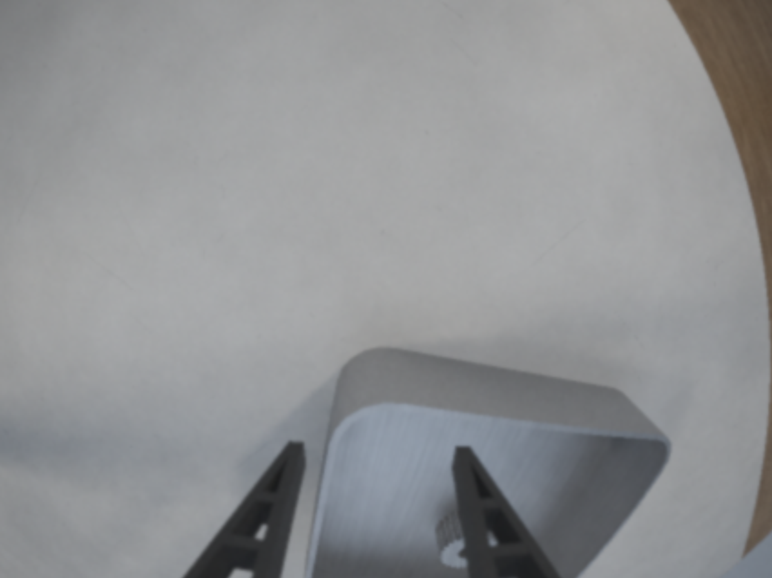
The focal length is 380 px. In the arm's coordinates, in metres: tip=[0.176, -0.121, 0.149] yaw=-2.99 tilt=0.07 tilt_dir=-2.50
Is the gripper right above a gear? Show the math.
Gear: pixel (453, 540)
Spot straight below the gripper: (372, 348)
Offset right in the image ≈ 0.052 m
Offset up in the image ≈ -0.119 m
Image right, in the arm's axes = (cos(yaw), sin(yaw)) = (cos(-2.99), sin(-2.99)) = (-0.989, -0.151)
Image up, in the arm's axes = (-sin(yaw), cos(yaw)) = (0.151, -0.989)
Move = offset right * image right + offset up * image up = 0.052 * (-0.989, -0.151) + (-0.119) * (0.151, -0.989) = (-0.069, 0.110) m
Target = tip + move = (0.176, -0.121) + (-0.069, 0.110) = (0.107, -0.011) m
Length of the move = sqrt((-0.069)^2 + 0.110^2) = 0.130 m
Lined up (within 0.02 m)? 0.130 >= 0.02, so no
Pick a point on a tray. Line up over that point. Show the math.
Tray: pixel (415, 491)
Spot straight below the gripper: (372, 348)
Offset right in the image ≈ 0.028 m
Offset up in the image ≈ -0.095 m
Image right, in the arm's axes = (cos(yaw), sin(yaw)) = (cos(-2.99), sin(-2.99)) = (-0.989, -0.151)
Image up, in the arm's axes = (-sin(yaw), cos(yaw)) = (0.151, -0.989)
Move = offset right * image right + offset up * image up = 0.028 * (-0.989, -0.151) + (-0.095) * (0.151, -0.989) = (-0.042, 0.090) m
Target = tip + move = (0.176, -0.121) + (-0.042, 0.090) = (0.134, -0.031) m
Length of the move = sqrt((-0.042)^2 + 0.090^2) = 0.099 m
Lined up to begin with (within 0.02 m)? 0.099 >= 0.02, so no
